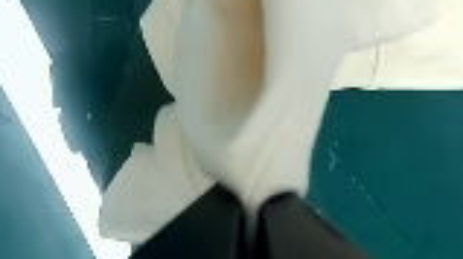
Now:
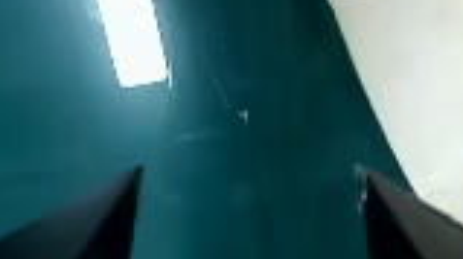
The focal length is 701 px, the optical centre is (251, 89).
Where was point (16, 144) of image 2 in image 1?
out of view
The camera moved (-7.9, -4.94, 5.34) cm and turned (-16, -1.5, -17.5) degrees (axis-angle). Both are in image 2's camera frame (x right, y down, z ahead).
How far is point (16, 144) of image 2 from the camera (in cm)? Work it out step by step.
Match in image 1: out of view, so can't triangulate
Estimated depth ≈ 32.1 cm
